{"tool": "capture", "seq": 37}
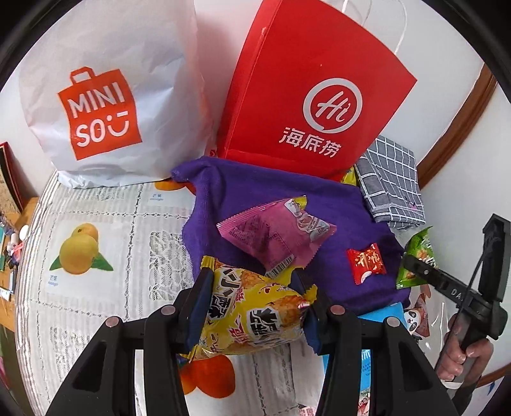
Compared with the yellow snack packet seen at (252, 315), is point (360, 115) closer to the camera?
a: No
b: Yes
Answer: a
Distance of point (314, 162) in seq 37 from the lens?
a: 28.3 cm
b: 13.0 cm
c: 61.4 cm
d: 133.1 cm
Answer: a
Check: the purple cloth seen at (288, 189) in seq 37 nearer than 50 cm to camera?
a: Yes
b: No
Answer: a
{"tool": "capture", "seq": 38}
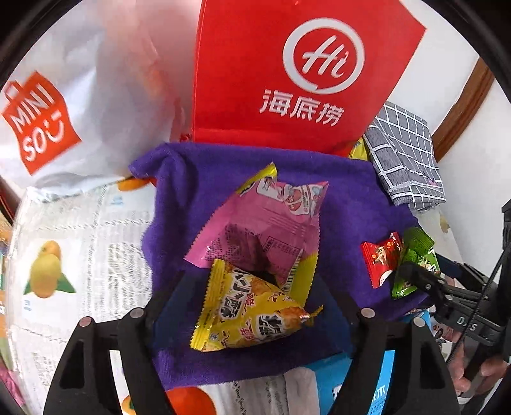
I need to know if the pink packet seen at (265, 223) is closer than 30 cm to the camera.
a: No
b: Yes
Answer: b
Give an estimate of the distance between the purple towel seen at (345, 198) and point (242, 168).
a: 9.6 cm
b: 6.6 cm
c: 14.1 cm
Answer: c
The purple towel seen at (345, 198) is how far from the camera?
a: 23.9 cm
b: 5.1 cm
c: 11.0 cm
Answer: a
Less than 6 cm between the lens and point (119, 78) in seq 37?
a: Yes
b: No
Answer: b
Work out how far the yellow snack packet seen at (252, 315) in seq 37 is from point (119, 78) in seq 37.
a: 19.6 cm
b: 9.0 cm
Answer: a
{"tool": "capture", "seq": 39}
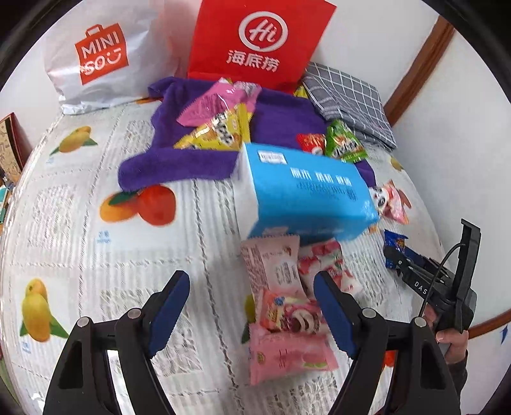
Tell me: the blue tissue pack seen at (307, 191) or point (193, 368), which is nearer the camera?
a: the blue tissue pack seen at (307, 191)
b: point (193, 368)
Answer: b
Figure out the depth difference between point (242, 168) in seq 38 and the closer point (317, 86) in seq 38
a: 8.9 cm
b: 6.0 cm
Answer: b
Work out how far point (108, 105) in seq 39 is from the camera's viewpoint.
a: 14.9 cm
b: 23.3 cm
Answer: b
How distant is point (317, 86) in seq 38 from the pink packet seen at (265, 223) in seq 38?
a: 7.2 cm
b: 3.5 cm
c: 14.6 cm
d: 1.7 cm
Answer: c
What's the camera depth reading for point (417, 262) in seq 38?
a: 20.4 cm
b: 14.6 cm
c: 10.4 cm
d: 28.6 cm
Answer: b
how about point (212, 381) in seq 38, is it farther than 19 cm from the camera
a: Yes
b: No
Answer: b
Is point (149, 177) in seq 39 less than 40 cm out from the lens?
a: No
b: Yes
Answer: b
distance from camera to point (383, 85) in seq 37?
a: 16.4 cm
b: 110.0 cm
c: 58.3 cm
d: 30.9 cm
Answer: a
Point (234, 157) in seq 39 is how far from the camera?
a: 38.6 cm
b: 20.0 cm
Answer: b
